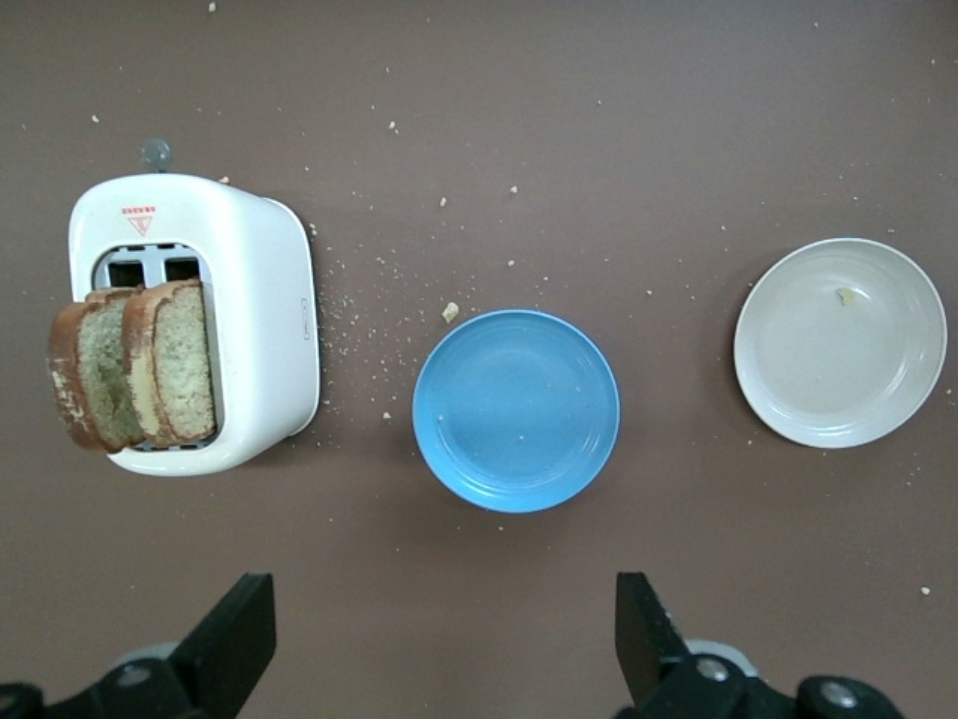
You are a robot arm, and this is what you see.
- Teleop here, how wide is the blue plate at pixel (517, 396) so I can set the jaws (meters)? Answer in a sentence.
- Side to side, the width of the blue plate at pixel (517, 396) is about 0.20 metres.
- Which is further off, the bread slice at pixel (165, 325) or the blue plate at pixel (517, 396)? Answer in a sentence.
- Of the two, the bread slice at pixel (165, 325) and the blue plate at pixel (517, 396), the farther is the blue plate.
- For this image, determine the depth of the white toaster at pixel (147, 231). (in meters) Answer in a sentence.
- From the viewpoint of this photo, the white toaster at pixel (147, 231) is 0.41 metres away.
